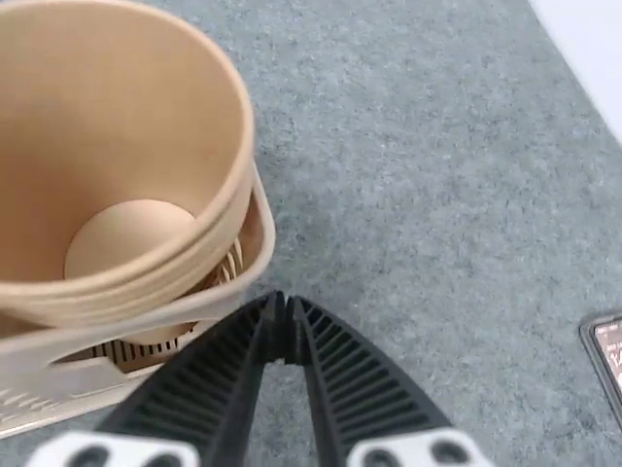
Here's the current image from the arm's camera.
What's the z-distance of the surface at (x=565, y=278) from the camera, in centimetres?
The depth is 33.5 centimetres.
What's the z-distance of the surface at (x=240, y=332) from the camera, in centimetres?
The depth is 11.1 centimetres.
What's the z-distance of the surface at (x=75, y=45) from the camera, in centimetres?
The depth is 12.2 centimetres.
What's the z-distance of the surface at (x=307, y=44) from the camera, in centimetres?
The depth is 37.8 centimetres.
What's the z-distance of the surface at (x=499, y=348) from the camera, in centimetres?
The depth is 29.9 centimetres.
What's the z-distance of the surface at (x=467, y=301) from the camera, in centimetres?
The depth is 30.9 centimetres.
